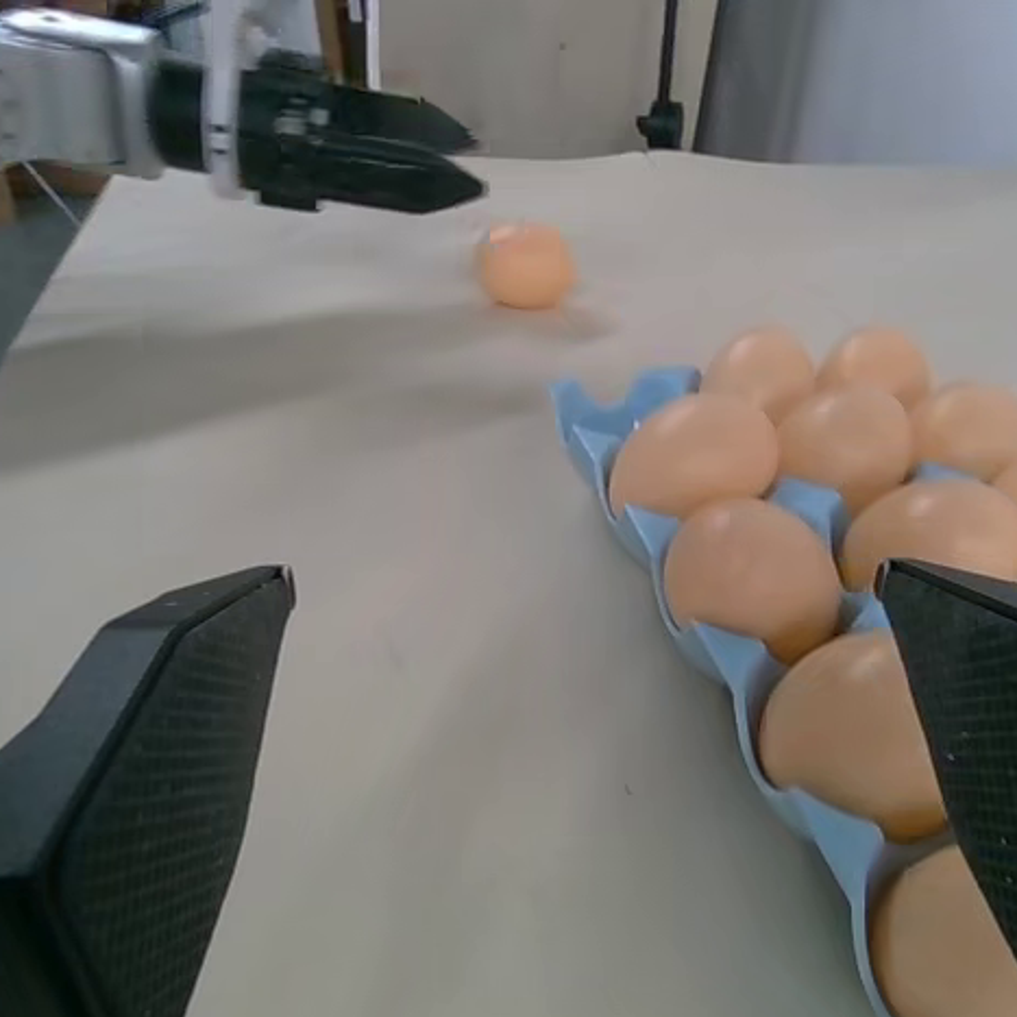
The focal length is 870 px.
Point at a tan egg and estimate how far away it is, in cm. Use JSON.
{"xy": [750, 571], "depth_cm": 21.0}
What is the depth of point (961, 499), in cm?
22.8
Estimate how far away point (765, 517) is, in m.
0.219
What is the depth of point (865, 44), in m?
1.014
